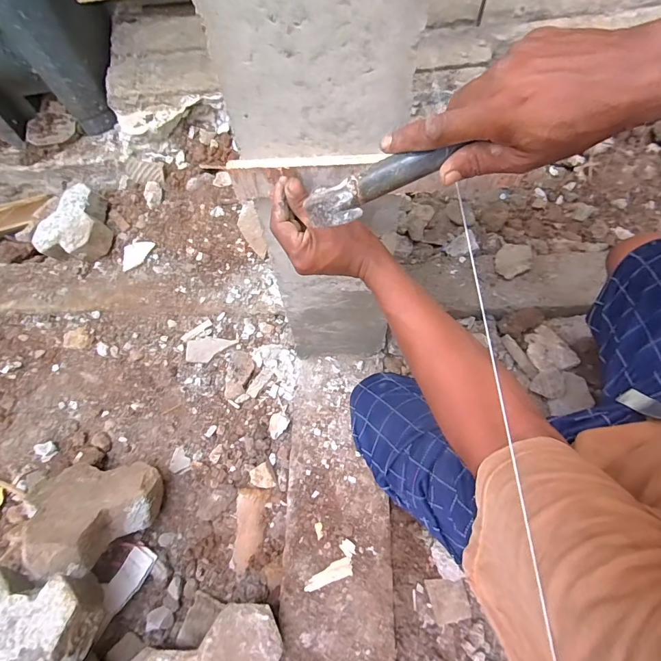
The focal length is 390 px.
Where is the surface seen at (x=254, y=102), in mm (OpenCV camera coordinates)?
(-71, -210, 360)

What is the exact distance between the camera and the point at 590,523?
21.3cm

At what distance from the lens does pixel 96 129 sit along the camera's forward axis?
110.4 cm

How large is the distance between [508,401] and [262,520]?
50.6 centimetres

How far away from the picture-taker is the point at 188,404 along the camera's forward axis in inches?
31.36

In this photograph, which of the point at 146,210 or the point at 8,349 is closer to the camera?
the point at 8,349

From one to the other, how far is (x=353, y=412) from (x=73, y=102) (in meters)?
1.11

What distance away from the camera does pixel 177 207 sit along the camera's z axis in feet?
3.38

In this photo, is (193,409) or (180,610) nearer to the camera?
(180,610)

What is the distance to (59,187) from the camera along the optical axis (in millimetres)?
1147

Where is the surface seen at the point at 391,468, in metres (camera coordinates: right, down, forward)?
(0.086, 0.195, 0.550)

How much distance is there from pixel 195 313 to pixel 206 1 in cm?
67.9

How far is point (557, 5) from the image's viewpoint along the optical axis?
3.349 feet

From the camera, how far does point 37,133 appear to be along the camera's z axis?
112.6 centimetres

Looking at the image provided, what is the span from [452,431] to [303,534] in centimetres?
41.0

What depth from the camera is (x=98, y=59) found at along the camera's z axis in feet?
3.32

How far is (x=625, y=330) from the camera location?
1.751 feet

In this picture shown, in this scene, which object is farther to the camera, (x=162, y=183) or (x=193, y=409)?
(x=162, y=183)

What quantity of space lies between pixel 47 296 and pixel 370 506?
89.3 cm

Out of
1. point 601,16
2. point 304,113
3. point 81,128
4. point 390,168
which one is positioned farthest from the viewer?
point 81,128

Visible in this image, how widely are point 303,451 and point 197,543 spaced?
23.0 centimetres

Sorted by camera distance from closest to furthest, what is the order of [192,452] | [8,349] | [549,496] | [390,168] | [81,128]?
[549,496] < [390,168] < [192,452] < [8,349] < [81,128]

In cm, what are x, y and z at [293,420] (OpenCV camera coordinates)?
(-7.1, 17.0, 73.7)
